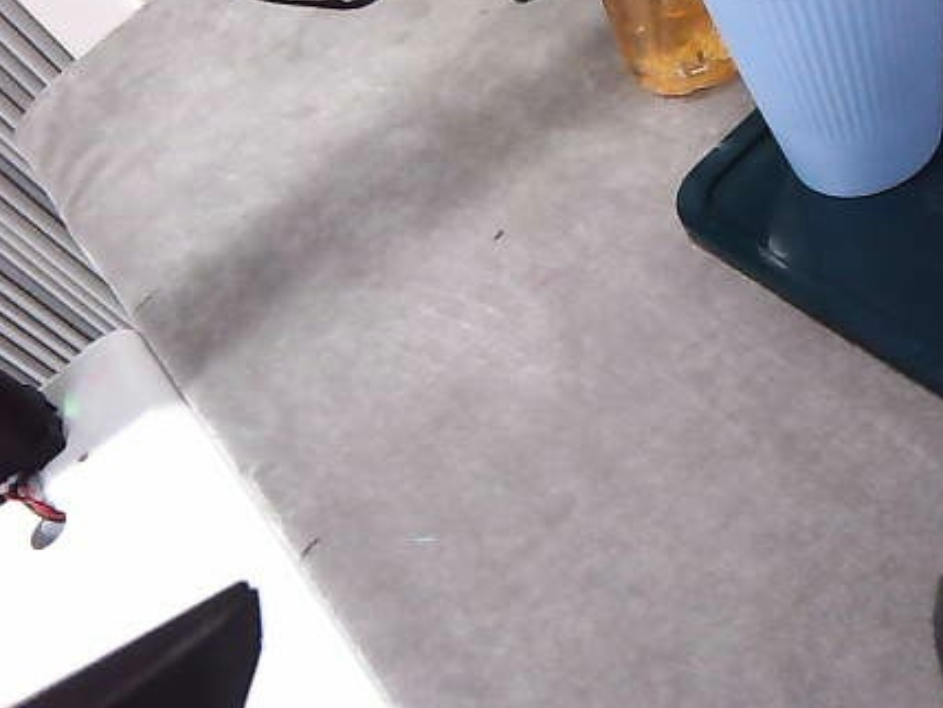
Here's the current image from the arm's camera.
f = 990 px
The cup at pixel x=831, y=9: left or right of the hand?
right

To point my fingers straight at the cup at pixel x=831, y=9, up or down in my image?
up

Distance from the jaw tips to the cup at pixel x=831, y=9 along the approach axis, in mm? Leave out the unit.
205

